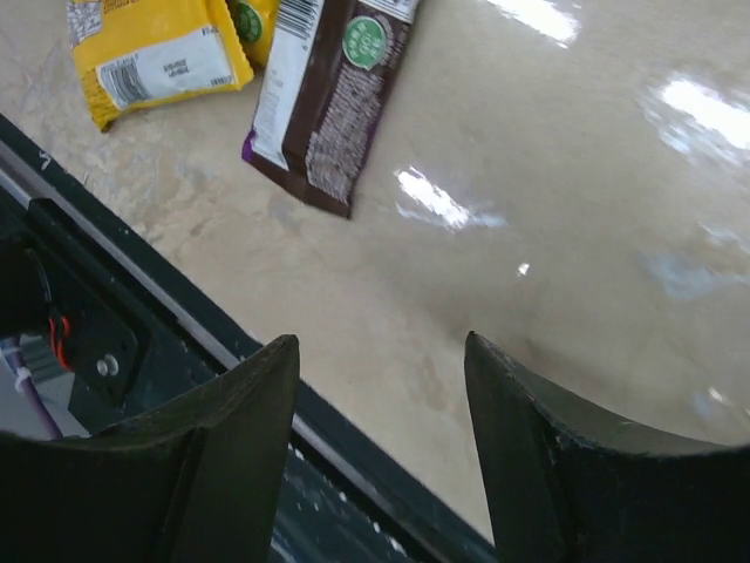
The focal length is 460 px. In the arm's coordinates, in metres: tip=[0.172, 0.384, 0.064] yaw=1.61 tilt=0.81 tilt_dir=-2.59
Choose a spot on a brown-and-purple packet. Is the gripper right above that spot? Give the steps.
Brown-and-purple packet: at (336, 52)
Where the gripper would land: (437, 310)
Error right in the image ≈ -0.034 m
Error up in the image ≈ 0.100 m
Image right, in the arm's axes = (cos(yaw), sin(yaw)) = (cos(1.61), sin(1.61)) = (-0.039, 0.999)
Image up, in the arm's axes = (-sin(yaw), cos(yaw)) = (-0.999, -0.039)
Move = error right × image right + error up × image up = -0.034 × (-0.039, 0.999) + 0.100 × (-0.999, -0.039) = (-0.099, -0.038) m
Goal = tip + move = (0.172, 0.384) + (-0.099, -0.038) = (0.073, 0.346) m
Distance to move = √((-0.099)² + (-0.038)²) = 0.106 m
Lined up (within 0.02 m)? 0.106 ≥ 0.02, so no
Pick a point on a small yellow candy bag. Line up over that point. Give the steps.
Small yellow candy bag: at (144, 53)
Where the gripper would land: (437, 310)
Error right in the image ≈ -0.125 m
Error up in the image ≈ 0.109 m
Image right, in the arm's axes = (cos(yaw), sin(yaw)) = (cos(1.61), sin(1.61)) = (-0.039, 0.999)
Image up, in the arm's axes = (-sin(yaw), cos(yaw)) = (-0.999, -0.039)
Move = error right × image right + error up × image up = -0.125 × (-0.039, 0.999) + 0.109 × (-0.999, -0.039) = (-0.104, -0.129) m
Goal = tip + move = (0.172, 0.384) + (-0.104, -0.129) = (0.068, 0.255) m
Distance to move = √((-0.104)² + (-0.129)²) = 0.166 m
Lined up before the move (within 0.02 m)? 0.166 ≥ 0.02, so no
